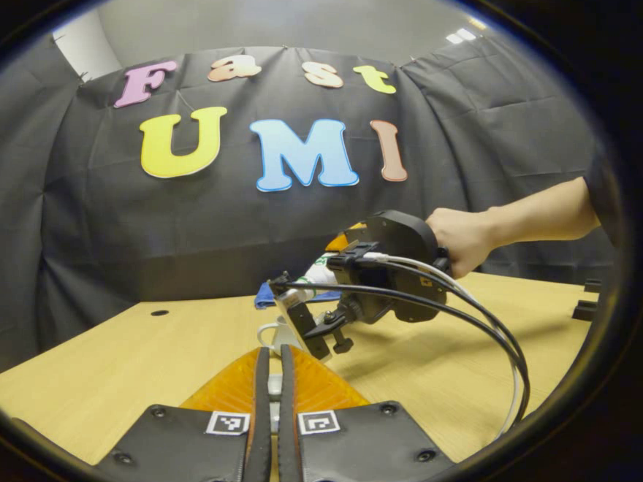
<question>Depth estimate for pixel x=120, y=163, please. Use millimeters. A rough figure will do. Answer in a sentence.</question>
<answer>It's about 574 mm away.</answer>
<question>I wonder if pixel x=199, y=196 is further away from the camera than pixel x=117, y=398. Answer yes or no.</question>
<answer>yes</answer>
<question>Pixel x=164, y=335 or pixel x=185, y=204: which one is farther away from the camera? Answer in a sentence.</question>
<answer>That would be pixel x=185, y=204.</answer>
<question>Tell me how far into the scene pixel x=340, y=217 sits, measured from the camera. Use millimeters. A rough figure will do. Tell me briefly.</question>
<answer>Depth: 827 mm.</answer>
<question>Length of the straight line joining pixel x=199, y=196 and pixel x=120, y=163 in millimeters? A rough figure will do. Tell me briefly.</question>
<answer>Around 380 mm.</answer>
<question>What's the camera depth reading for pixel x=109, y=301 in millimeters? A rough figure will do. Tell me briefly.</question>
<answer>566 mm or so.</answer>
